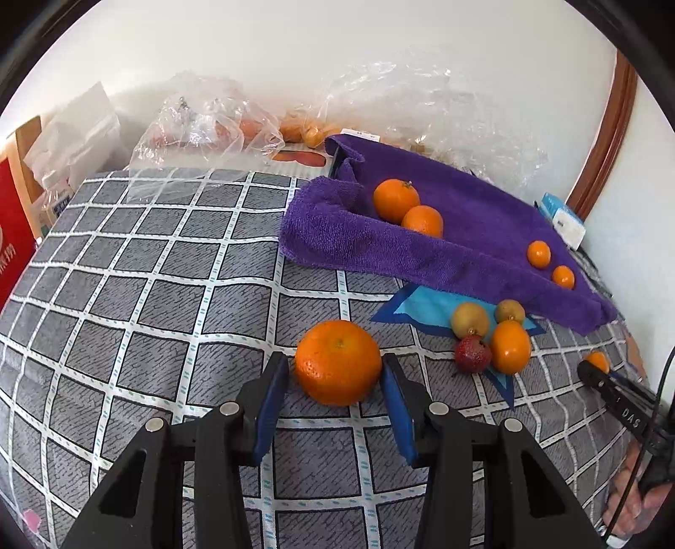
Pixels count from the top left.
the depth move for the purple towel at pixel 331,225 to reach the large orange at pixel 338,362, relative to the camera, is closer
In image terms, the vertical direction the large orange at pixel 338,362 must move to reach the purple towel at pixel 331,225 is up.
